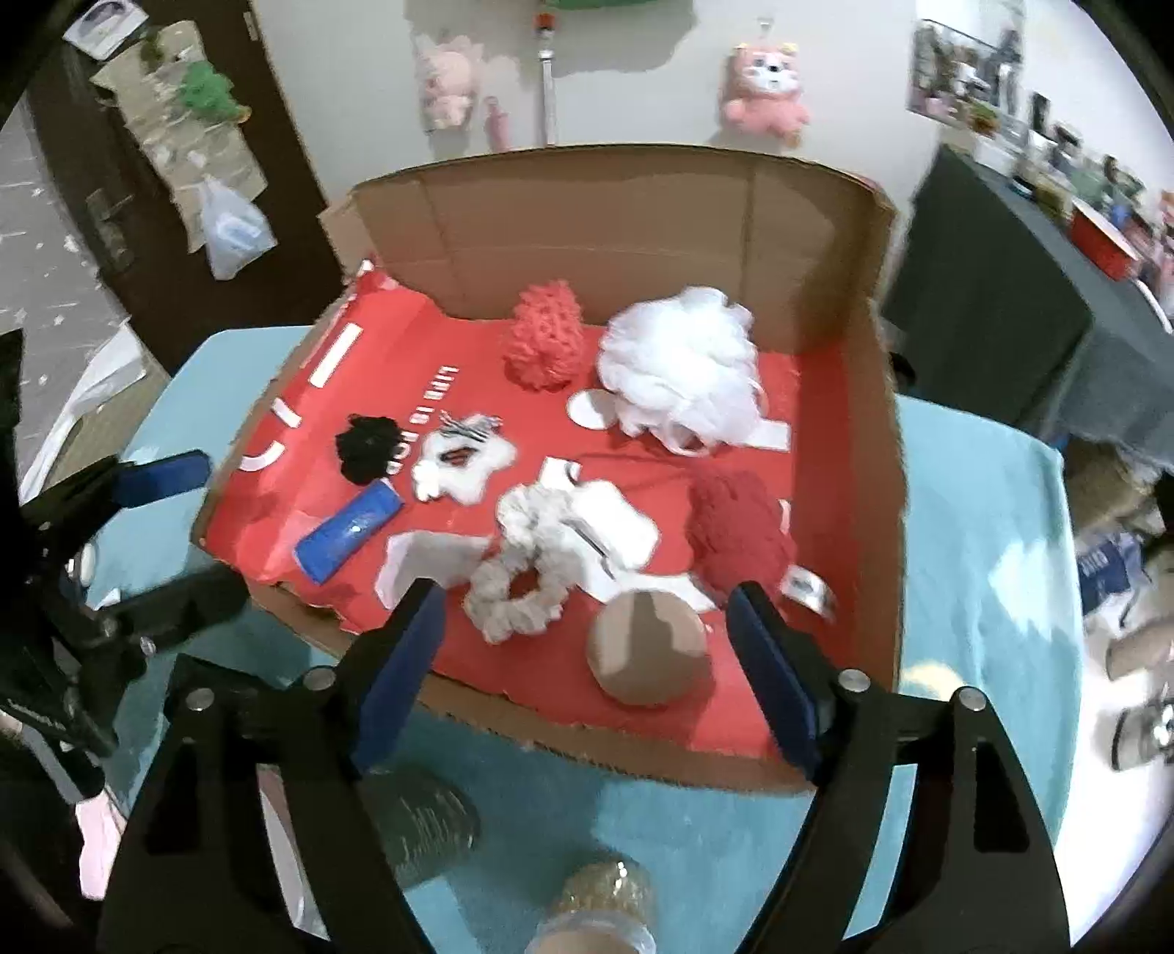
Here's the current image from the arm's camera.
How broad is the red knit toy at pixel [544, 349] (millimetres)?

44 millimeters

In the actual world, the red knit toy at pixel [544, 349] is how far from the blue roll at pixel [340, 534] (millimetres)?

approx 162 millimeters

